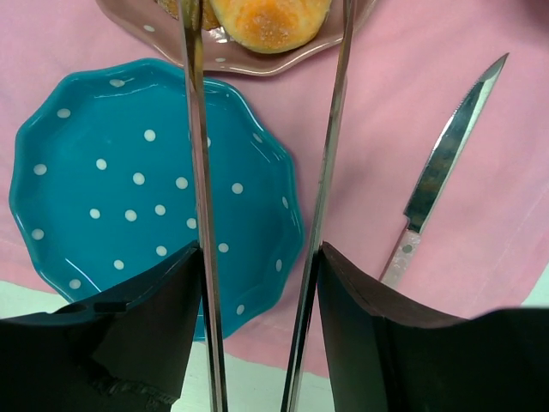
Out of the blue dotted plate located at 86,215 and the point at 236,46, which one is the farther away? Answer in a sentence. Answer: Comparing how far the blue dotted plate located at 86,215 and the point at 236,46 are from the camera, the farther is the blue dotted plate located at 86,215.
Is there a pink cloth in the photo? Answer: Yes, there is.
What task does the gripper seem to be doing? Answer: It seems to be reaching with long metal tongs for bread on a dish.
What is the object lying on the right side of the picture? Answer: A knife
